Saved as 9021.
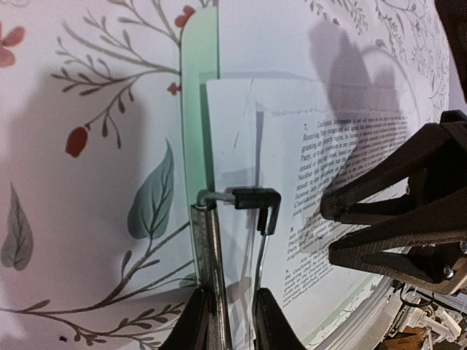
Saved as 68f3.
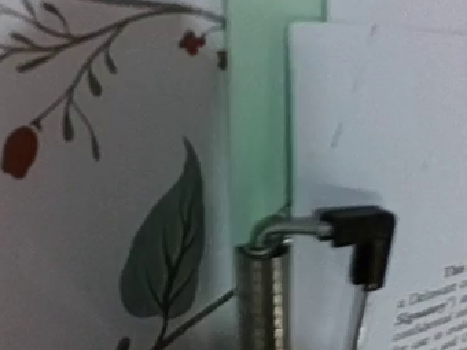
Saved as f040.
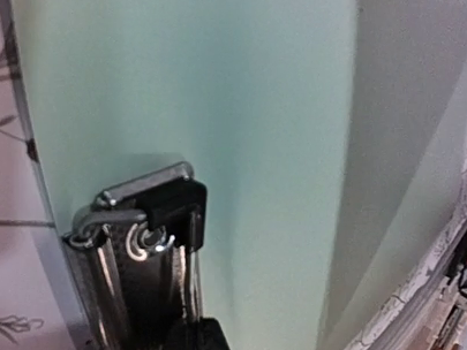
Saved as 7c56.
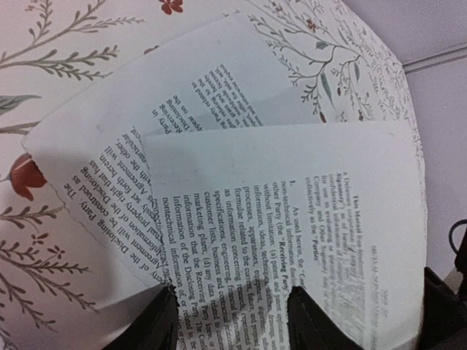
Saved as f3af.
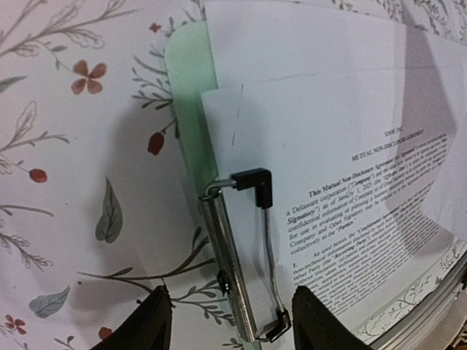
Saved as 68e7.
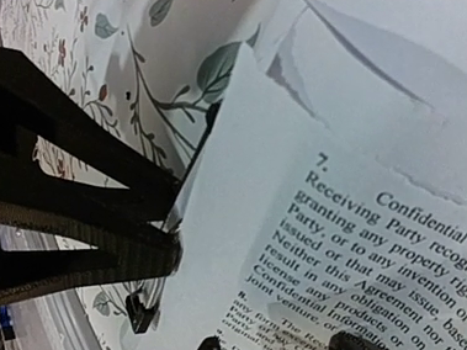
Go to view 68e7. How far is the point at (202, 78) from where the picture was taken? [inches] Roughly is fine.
about 5 inches
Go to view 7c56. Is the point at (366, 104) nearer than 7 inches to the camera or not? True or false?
false
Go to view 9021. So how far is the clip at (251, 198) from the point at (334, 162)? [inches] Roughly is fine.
about 3 inches
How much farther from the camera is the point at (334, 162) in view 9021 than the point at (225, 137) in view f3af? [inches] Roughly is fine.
1 inch
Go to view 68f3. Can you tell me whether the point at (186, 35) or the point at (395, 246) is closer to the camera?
the point at (186, 35)
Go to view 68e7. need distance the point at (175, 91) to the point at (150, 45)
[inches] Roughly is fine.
about 1 inch
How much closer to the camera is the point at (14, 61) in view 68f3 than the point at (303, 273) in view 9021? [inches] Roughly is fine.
3 inches
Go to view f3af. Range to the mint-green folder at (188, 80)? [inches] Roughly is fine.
about 3 inches
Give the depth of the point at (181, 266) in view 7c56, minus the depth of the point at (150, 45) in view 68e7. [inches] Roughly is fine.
-2 inches
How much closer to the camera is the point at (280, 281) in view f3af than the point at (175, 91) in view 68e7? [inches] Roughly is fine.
1 inch
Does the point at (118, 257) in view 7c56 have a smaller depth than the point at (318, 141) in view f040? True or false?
true
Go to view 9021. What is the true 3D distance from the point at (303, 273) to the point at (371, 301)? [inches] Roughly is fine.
about 10 inches
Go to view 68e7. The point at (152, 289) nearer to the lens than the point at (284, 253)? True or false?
false
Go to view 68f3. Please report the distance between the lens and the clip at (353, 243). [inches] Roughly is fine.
about 3 inches
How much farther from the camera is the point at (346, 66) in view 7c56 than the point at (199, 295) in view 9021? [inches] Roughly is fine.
6 inches
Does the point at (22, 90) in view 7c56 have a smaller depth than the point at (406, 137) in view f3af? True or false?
true
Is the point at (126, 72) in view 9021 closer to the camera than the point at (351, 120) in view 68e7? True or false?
true
